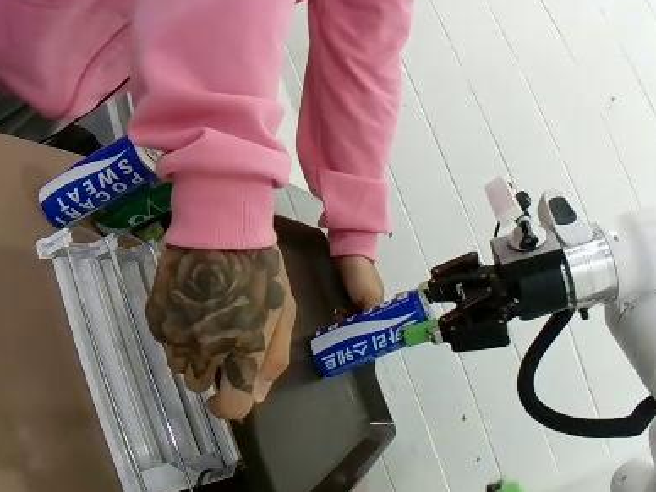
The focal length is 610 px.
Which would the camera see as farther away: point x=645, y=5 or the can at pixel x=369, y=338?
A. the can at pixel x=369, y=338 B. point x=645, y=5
B

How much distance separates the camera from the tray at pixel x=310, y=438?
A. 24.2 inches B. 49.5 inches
A

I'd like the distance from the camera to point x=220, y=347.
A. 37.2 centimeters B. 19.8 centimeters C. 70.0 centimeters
A

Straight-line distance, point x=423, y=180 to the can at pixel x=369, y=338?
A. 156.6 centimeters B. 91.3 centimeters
A

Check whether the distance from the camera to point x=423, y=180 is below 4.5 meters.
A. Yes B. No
A

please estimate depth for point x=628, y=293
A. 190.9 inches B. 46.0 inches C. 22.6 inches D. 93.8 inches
C

